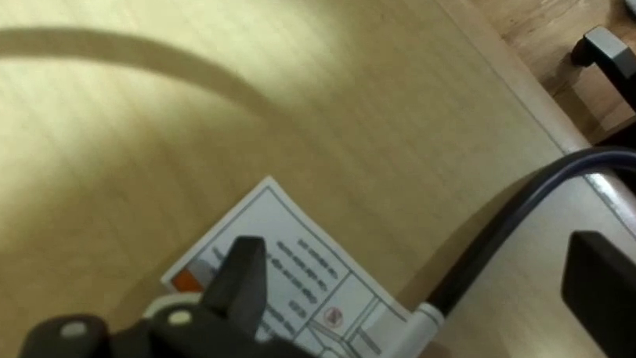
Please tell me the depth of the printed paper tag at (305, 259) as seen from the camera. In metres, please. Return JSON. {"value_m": 0.169}
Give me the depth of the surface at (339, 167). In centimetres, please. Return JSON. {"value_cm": 18.5}
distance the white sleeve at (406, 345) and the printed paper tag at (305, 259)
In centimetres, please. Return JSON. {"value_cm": 3.9}
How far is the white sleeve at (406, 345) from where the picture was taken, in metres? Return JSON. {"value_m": 0.169}
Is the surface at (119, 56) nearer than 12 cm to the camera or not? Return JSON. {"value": false}
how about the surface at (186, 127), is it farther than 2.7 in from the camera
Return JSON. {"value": true}
